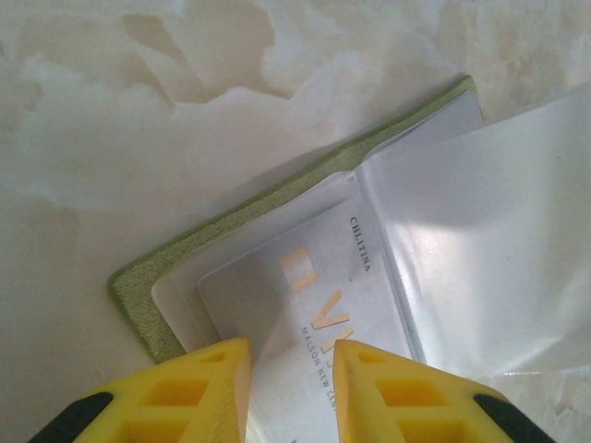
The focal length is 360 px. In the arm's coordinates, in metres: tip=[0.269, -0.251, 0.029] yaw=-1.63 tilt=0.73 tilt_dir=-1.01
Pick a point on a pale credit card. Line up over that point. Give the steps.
Pale credit card: pixel (313, 287)
Going straight down, the gripper lands at: (272, 345)
Offset right in the image ≈ 0.013 m
Offset up in the image ≈ 0.015 m
Image right, in the arm's axes = (cos(yaw), sin(yaw)) = (cos(-1.63), sin(-1.63)) = (-0.059, -0.998)
Image up, in the arm's axes = (-sin(yaw), cos(yaw)) = (0.998, -0.059)
Move = offset right * image right + offset up * image up = 0.013 * (-0.059, -0.998) + 0.015 * (0.998, -0.059) = (0.014, -0.014) m
Goal = tip + move = (0.269, -0.251) + (0.014, -0.014) = (0.283, -0.265) m
Length of the move = sqrt(0.014^2 + (-0.014)^2) = 0.01980 m
Already lined up (within 0.02 m)? 0.01980 < 0.02, so yes
